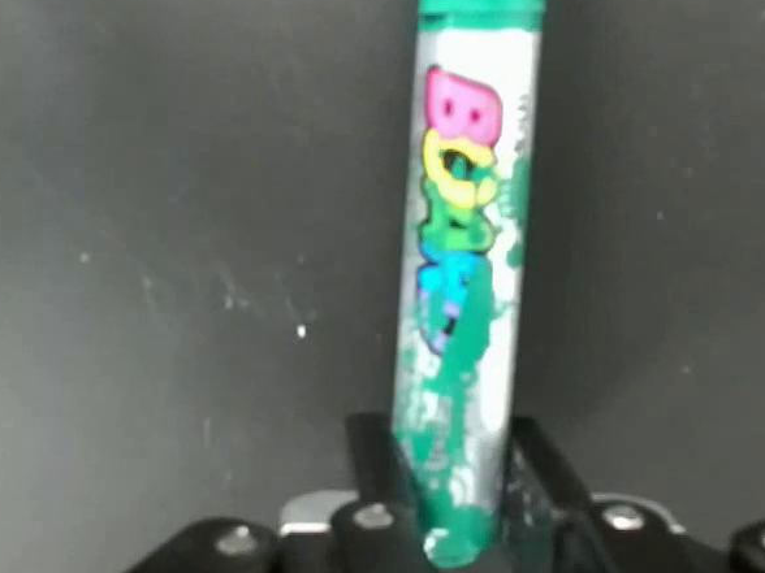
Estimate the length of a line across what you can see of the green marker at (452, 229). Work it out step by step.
Real span ~ 1.8 cm
Edges: (405, 226), (524, 235)
Span in the image = sqrt((524 - 405)**2 + (235 - 226)**2) = 119 px
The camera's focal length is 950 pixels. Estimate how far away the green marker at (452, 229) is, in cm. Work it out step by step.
Distance from the camera = focal length * real span / span in the image = 950 * 1.8 / 119 = 14.4 cm
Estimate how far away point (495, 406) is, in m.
0.154
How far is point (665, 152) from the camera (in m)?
0.166
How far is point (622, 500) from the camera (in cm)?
13.2
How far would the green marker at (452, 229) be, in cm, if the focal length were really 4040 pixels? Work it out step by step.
Distance from the camera = focal length * real span / span in the image = 4040 * 1.8 / 119 = 61.1 cm
